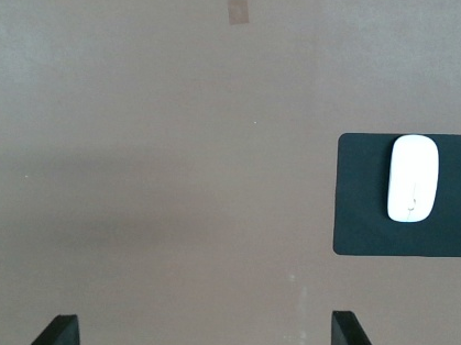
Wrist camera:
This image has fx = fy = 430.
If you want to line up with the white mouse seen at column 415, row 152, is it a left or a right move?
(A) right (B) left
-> (A)
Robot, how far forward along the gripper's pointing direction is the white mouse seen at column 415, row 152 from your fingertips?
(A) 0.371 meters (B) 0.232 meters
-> (A)
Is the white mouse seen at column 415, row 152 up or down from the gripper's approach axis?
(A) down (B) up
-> (B)
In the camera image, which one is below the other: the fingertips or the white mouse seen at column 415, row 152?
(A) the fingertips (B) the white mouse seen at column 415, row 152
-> (A)
